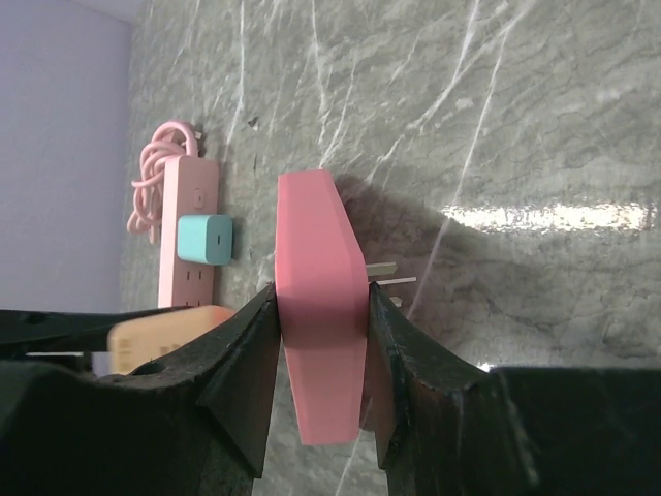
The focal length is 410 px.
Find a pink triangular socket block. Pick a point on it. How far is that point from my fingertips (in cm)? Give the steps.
Where the fingertips would meet: pixel (323, 296), depth ≈ 14.9 cm
Pink triangular socket block: pixel (315, 248), depth ≈ 14.8 cm
Forward = object depth - fingertip depth = 14.8 - 14.9 = -0.1 cm
Right of the fingertips ≈ -0.3 cm
Down from the fingertips ≈ -1.7 cm
Straight-line distance = √(forward² + right² + down²) = √((-0.1)² + (-0.3)² + (-1.7)²) = 1.7 cm
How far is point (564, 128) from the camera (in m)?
0.149
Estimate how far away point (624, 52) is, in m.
0.135
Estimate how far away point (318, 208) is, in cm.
17.6
